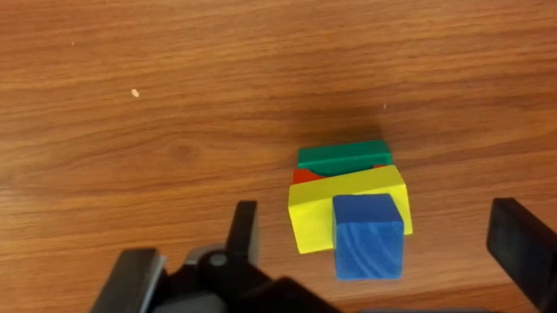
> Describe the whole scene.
A small cluster of colored blocks sits on a brown wood-grain surface. Parts of a black gripper show along the lower and right edges of the view. The rest of the surface is mostly empty, apart from a couple of tiny pale specks.
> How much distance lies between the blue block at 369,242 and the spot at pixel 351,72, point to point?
approx. 134 millimetres
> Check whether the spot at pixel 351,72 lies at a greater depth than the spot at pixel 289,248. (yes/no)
no
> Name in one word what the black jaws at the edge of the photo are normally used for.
Gripping
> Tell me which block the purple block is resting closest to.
There's no purple block; the nearest match is blue.
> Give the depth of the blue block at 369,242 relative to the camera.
approx. 174 millimetres
